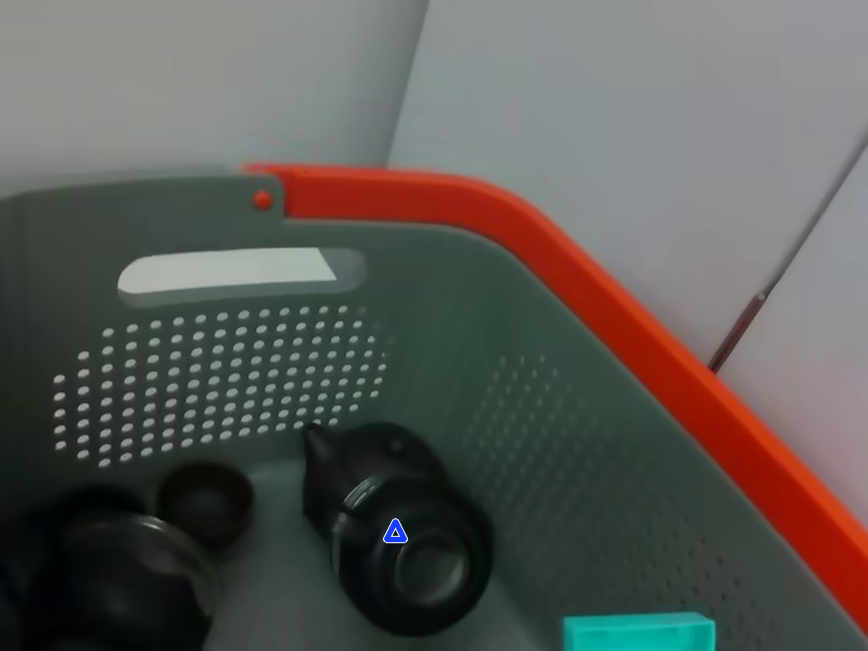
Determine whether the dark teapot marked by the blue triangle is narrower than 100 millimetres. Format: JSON {"estimate": true}
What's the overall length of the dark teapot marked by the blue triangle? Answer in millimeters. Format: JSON {"estimate_mm": 116}
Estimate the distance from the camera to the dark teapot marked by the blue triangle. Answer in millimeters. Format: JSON {"estimate_mm": 384}
